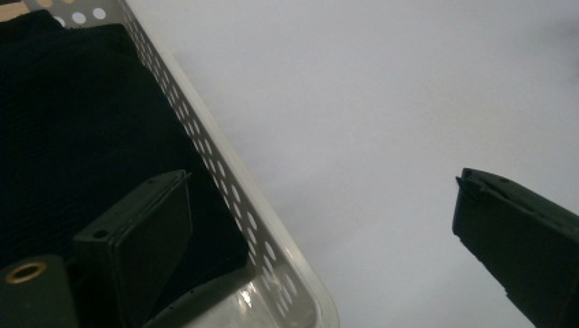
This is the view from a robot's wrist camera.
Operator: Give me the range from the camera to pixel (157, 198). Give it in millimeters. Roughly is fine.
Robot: 78 millimetres
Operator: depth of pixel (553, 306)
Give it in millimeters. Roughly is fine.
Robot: 64 millimetres
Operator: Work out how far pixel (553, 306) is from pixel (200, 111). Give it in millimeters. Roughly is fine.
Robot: 136 millimetres
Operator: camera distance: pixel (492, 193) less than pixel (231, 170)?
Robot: yes
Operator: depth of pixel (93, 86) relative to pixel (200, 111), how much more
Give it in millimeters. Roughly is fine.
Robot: 67 millimetres
